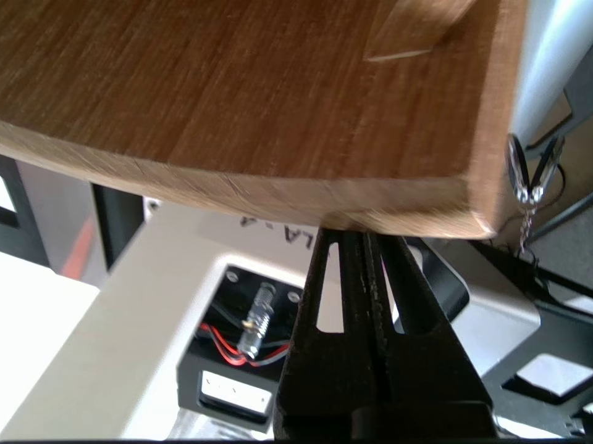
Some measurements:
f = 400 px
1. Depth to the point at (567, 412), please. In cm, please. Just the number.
32.9
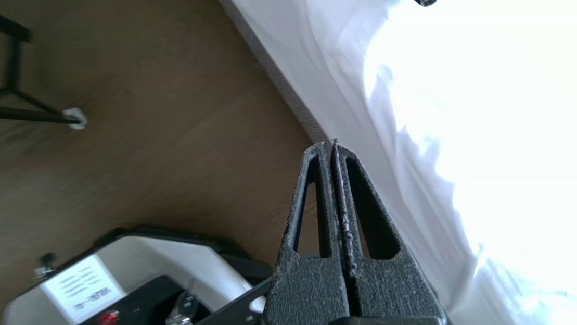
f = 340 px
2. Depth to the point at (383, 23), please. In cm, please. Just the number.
34.8
